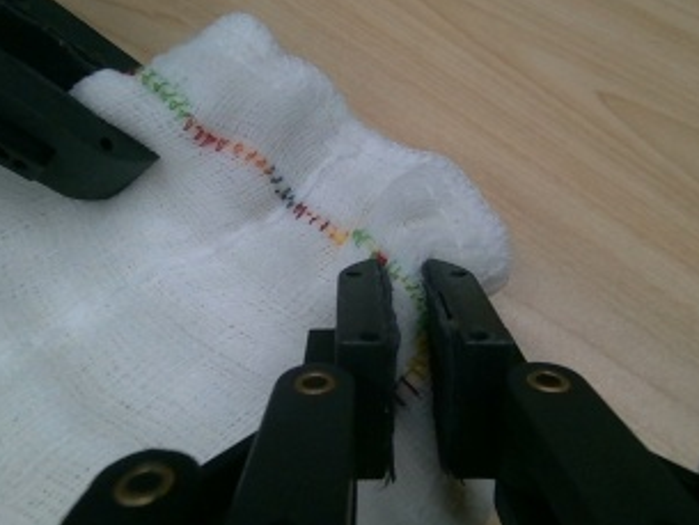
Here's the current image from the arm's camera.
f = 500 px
- Quick one: the point at <33, 99> or the point at <328, 374>, which is farther out from the camera?
- The point at <33, 99>.
- Say whether the point at <356, 28> is located less than 0.08 m from the camera that shot this. (yes/no)
- No.
- Length of the straight line joining the hem near <255, 163> and the point at <182, 338>?
- Approx. 0.037 m.
- Let me know the depth of the hem near <255, 163>.
- Approx. 0.100 m.
- How much farther into the scene does the point at <537, 108> lie than the point at <124, 214>?
- Approx. 0.045 m.
